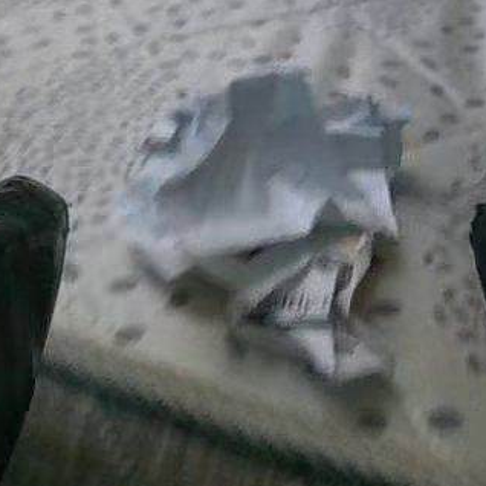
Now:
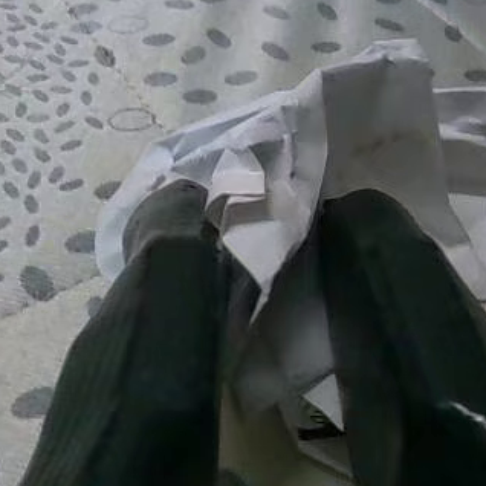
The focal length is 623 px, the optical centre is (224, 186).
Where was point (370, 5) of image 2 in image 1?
[376, 68]
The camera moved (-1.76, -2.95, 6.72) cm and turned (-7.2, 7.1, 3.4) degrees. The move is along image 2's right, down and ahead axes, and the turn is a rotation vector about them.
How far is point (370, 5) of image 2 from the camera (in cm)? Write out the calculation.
Match in image 1: (376, 68)
Lens distortion: small
Corrected for the turn = (376, 68) rotated by (7.2, -7.1, -3.4) degrees = (290, -19)
Parallax in x = 290 - 370 = -80 px
Pixels from centre = 290 - 224 = 66 px
Depth = (focal length × move right - pixels from centre × move ahead) / parallax = (623 × (-1.76) - 66 × 6.72) / (-80) = (-1096.48 - 443.52) / (-80) = -1540 / (-80) = 19.2 cm
